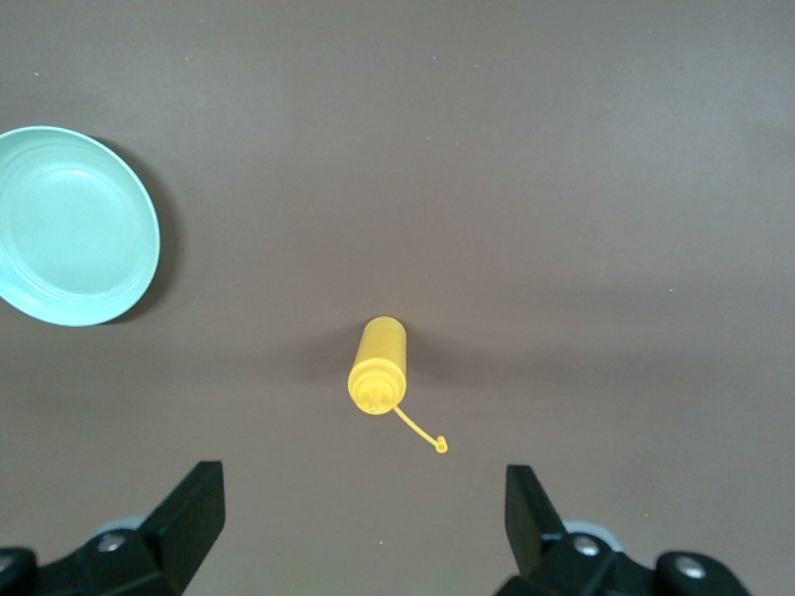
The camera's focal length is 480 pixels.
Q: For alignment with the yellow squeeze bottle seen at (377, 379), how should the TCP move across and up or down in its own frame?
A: left by 0.2 inches, down by 1.0 inches
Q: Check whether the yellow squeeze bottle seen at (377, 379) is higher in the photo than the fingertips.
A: yes
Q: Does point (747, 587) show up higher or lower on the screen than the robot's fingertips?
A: lower
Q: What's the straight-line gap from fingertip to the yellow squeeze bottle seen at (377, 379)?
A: 8.3 inches
